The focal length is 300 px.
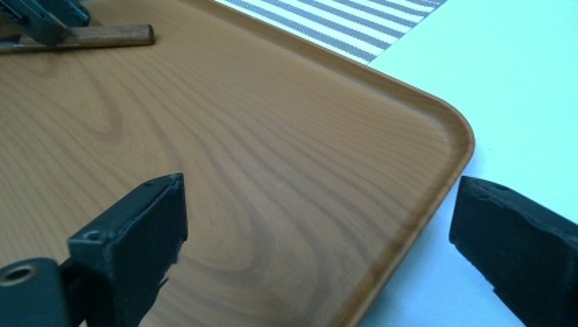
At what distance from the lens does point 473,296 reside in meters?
0.12

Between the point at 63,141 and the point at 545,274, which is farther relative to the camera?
the point at 63,141

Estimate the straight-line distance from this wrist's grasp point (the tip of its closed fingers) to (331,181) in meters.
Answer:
0.04

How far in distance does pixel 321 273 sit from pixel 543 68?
227 mm

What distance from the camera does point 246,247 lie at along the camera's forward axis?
0.14m

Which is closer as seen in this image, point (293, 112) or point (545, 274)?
point (545, 274)

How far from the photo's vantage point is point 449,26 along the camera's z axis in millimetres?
257

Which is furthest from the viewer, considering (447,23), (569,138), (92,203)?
(447,23)

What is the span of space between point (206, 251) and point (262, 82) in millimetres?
124

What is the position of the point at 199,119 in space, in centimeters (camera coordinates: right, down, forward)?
(-5.6, -2.8, 18.8)

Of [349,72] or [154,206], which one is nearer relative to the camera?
[154,206]

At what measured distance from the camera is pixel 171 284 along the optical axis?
12.5 centimetres

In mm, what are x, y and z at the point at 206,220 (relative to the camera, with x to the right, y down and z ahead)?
(-40, 28, 144)

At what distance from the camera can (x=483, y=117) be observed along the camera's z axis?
7.38 inches

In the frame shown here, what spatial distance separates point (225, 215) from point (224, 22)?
19.5cm

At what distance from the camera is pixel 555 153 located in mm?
168

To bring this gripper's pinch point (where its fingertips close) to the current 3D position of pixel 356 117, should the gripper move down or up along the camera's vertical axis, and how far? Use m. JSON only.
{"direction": "up", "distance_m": 0.035}

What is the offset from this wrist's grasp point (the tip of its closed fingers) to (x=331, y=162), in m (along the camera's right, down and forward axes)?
(0.015, -0.007, 0.051)

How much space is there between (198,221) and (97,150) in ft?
0.28

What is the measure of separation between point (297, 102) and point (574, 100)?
183 mm

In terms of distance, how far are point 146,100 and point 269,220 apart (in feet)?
0.42

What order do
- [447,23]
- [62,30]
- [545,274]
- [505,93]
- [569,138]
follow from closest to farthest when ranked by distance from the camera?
[545,274] → [569,138] → [505,93] → [62,30] → [447,23]

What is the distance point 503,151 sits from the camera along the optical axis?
17.0 cm

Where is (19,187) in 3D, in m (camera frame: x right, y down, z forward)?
(-0.146, 0.013, 0.160)

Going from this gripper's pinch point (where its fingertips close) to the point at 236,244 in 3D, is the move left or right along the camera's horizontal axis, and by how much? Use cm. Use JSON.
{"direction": "left", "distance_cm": 3.3}

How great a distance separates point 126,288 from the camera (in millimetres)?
58

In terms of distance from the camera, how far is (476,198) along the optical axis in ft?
0.27
